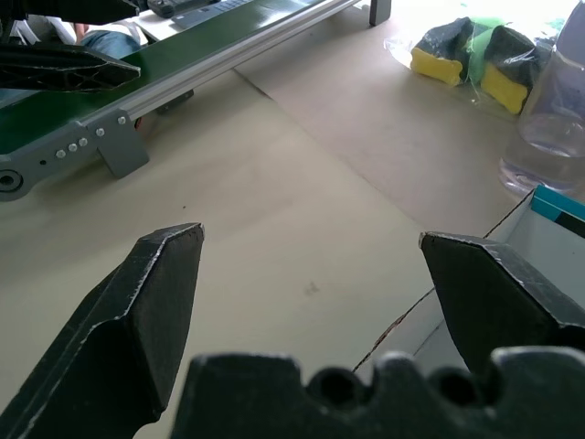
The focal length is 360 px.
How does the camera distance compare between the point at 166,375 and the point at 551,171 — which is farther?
the point at 551,171

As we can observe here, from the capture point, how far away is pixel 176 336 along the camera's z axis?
0.077m

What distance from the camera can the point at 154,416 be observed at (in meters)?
0.067

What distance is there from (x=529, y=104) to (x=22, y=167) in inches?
16.00

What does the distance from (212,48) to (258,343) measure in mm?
307

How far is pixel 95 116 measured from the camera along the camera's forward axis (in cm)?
31.1

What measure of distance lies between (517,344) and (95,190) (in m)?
0.365

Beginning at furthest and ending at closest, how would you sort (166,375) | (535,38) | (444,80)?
(444,80)
(535,38)
(166,375)

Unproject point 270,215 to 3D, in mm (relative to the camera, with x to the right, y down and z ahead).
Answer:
(-17, -2, 314)

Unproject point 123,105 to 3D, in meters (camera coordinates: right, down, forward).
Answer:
(-0.150, -0.101, 0.326)

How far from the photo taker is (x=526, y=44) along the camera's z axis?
351 mm

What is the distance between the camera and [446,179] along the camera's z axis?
13.08 inches

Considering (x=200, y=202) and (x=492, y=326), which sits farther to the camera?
(x=200, y=202)

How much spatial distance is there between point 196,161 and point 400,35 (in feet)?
1.216

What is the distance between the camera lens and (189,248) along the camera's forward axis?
92mm

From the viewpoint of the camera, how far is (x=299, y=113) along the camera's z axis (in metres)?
0.424

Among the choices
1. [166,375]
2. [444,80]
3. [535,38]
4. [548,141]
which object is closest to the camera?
[166,375]

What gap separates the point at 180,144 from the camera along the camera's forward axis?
390mm

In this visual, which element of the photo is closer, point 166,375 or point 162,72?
point 166,375

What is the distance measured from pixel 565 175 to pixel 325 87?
10.92 inches

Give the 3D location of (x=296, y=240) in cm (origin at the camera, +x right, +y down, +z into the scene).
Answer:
(0.6, 1.8, 29.2)

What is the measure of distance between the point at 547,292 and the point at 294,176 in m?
0.293

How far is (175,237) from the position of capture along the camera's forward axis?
3.22 inches
